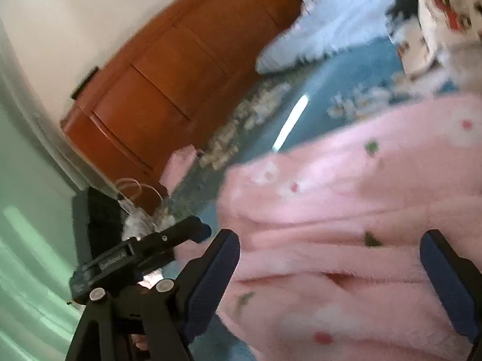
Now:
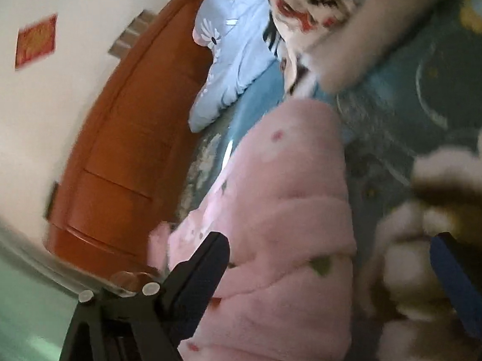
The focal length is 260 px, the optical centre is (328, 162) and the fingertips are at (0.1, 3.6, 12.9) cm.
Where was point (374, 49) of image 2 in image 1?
out of view
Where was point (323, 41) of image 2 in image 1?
[469, 48]
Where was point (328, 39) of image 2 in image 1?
[475, 49]
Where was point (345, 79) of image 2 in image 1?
out of view
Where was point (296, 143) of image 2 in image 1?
out of view
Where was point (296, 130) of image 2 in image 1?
out of view
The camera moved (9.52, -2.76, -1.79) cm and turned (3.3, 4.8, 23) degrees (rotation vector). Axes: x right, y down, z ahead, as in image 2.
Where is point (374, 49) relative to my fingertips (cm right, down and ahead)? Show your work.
Match in image 1: out of view, so can't triangulate
Estimated depth ≈ 22.7 cm
Right of the camera ≈ 4.4 cm
Down from the camera ≈ -10.7 cm
Offset = (right, down, depth) - fingertips = (4.4, -10.7, 22.7) - (0.1, 3.6, 12.9) = (4.3, -14.3, 9.8) cm
Between the fingers? no
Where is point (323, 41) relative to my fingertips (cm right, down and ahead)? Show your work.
Match in image 1: (469, 48)
Lens distortion: too large to triangulate
Estimated depth ≈ 30.5 cm
Right of the camera ≈ -0.6 cm
Down from the camera ≈ -15.5 cm
Offset = (right, down, depth) - fingertips = (-0.6, -15.5, 30.5) - (0.1, 3.6, 12.9) = (-0.7, -19.1, 17.6) cm
Between the fingers? no
